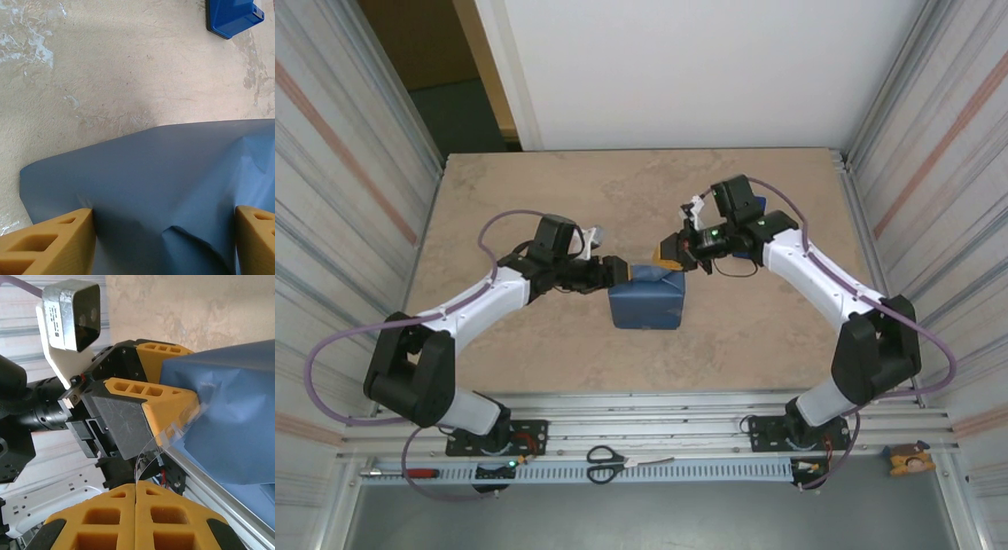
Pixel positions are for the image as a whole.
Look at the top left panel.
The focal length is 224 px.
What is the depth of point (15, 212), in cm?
16.3
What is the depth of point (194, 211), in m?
0.073
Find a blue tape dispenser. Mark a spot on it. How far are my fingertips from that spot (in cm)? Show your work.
Where the fingertips would meet: pixel (163, 217), depth: about 9.4 cm
Blue tape dispenser: pixel (232, 14), depth: about 31.4 cm
Ahead = object depth - fingertip depth = 31.4 - 9.4 = 22.0 cm
Right of the fingertips: about 10.0 cm
Down from the fingertips: about -20.7 cm
Distance = sqrt(ahead^2 + right^2 + down^2) = sqrt(22.0^2 + 10.0^2 + (-20.7)^2) = 31.8 cm
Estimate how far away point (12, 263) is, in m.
0.059
